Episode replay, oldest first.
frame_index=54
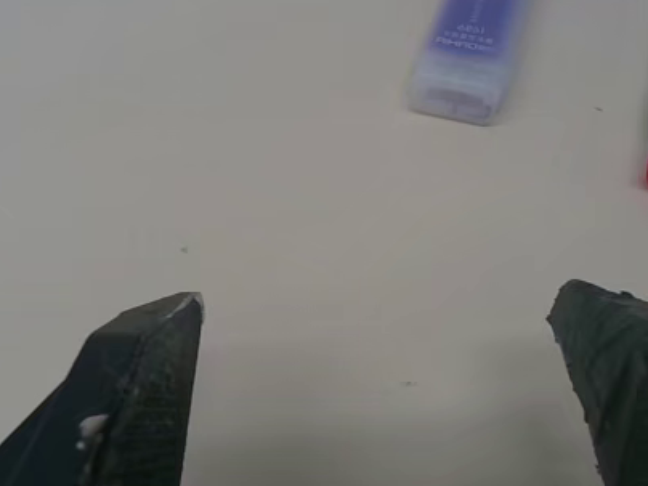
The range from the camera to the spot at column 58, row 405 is 6.8 cm.
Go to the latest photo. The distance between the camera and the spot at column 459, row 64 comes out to 16.6 cm.
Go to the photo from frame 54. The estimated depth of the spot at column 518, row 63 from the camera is 18.6 cm.
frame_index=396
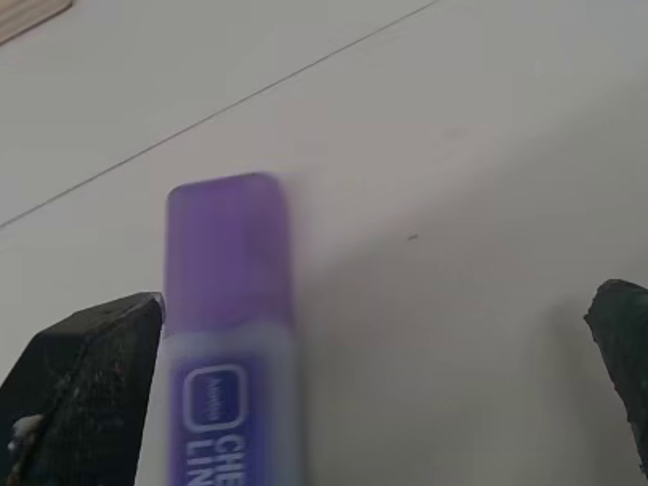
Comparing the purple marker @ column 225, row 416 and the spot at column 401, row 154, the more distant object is the spot at column 401, row 154.
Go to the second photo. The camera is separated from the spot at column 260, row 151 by 15.9 cm.
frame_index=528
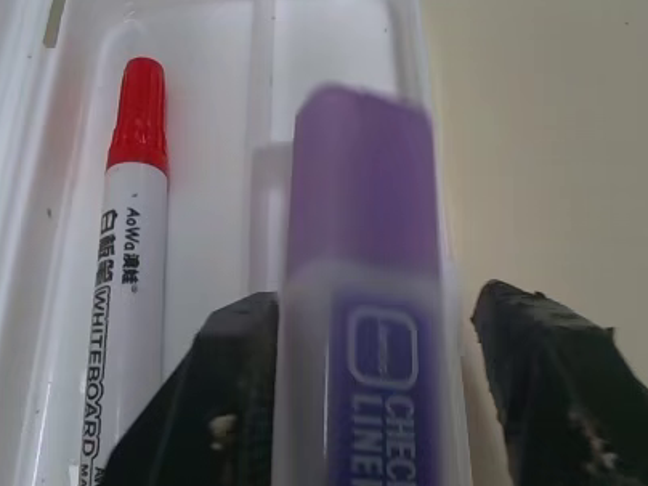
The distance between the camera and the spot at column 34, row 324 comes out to 12.9 cm.
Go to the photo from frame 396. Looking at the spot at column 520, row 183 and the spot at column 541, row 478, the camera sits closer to the spot at column 541, row 478.
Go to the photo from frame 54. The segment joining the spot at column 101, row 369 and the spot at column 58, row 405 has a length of 0.6 cm.
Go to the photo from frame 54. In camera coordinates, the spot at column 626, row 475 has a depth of 7.7 cm.
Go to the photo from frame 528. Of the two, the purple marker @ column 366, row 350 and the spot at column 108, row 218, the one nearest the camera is the purple marker @ column 366, row 350.
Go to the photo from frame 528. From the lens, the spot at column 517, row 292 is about 10.5 cm away.
